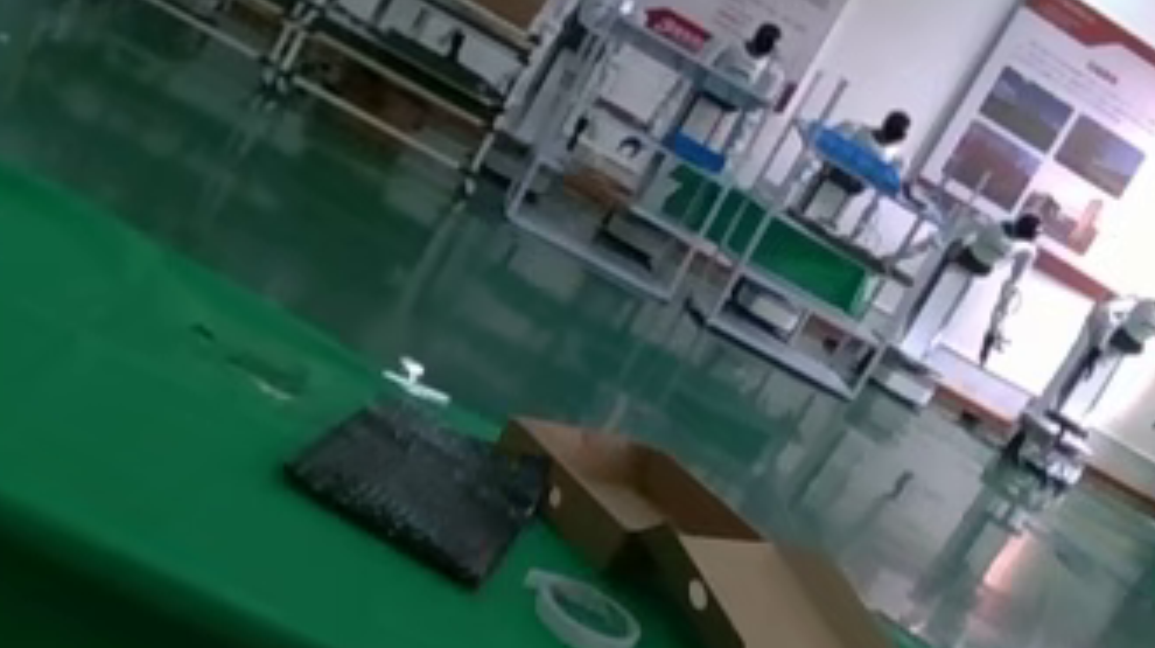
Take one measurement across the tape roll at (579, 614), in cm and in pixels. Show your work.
Physical size ≈ 8.5 cm
Opposite edges: (537, 596), (634, 645)
Size in pixels = √((634 - 537)² + (645 - 596)²) = 109 px
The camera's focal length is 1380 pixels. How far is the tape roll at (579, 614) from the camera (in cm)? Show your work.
Distance from the camera = focal length × physical size / size in pixels = 1380 × 8.5 / 109 = 107.6 cm
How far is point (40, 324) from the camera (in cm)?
102.8
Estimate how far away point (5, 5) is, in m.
5.362
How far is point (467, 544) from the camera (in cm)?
106.2
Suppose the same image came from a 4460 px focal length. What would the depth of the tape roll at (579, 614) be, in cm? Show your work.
Distance from the camera = focal length × physical size / size in pixels = 4460 × 8.5 / 109 = 347.8 cm
